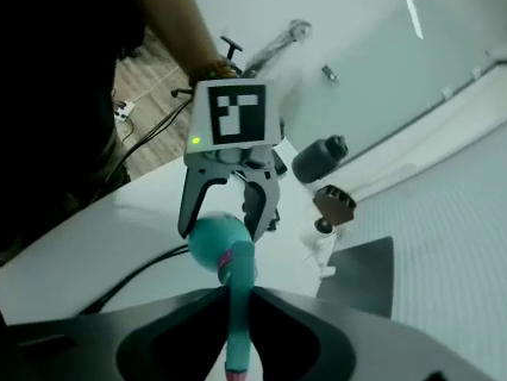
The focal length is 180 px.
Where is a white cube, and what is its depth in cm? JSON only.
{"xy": [238, 117], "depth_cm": 16.2}
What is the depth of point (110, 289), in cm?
27.5
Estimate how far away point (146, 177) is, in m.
0.415
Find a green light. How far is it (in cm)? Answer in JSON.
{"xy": [196, 141], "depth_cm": 16.6}
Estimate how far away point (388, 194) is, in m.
0.686
